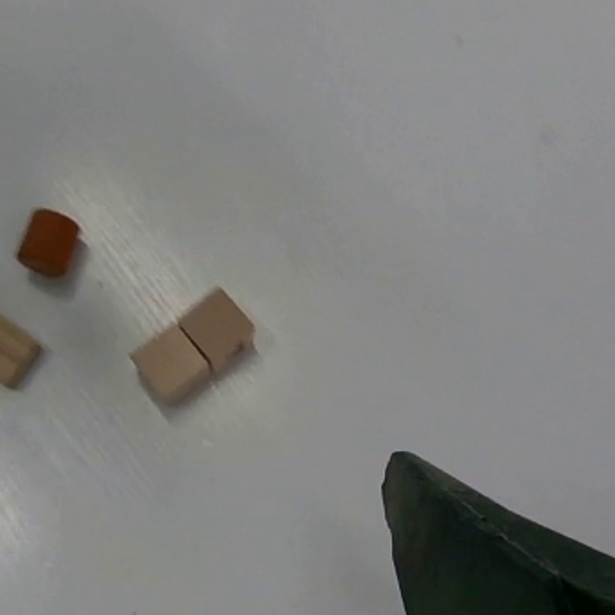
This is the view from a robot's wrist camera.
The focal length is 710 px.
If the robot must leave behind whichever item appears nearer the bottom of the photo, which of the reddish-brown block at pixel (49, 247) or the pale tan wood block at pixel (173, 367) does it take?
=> The reddish-brown block.
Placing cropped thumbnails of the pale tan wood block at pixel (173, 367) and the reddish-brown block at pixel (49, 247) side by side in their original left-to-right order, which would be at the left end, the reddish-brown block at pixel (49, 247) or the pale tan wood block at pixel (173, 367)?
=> The reddish-brown block.
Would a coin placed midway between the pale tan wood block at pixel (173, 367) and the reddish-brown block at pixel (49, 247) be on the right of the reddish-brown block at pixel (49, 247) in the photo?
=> Yes.
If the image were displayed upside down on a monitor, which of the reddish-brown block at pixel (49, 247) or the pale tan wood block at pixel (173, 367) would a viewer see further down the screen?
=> The reddish-brown block.
